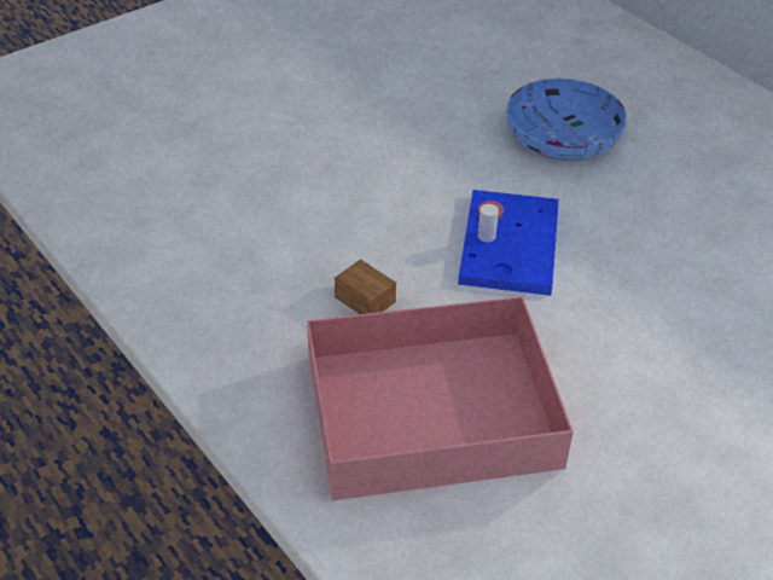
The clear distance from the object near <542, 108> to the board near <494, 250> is 0.076 m.
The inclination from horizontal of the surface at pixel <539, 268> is 0°.
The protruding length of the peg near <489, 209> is 0.042 m.
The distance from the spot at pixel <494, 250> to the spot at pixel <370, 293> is 0.179 m.
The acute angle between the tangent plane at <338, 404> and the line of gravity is 90°.
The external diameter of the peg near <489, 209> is 0.022 m.
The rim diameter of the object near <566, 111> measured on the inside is 0.157 m.
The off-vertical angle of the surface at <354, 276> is 90°.
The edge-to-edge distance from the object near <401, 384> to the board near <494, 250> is 0.069 m.
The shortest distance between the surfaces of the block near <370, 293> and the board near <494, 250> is 0.081 m.
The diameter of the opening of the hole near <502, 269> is 0.022 m.
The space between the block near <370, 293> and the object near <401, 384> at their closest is 0.044 m.
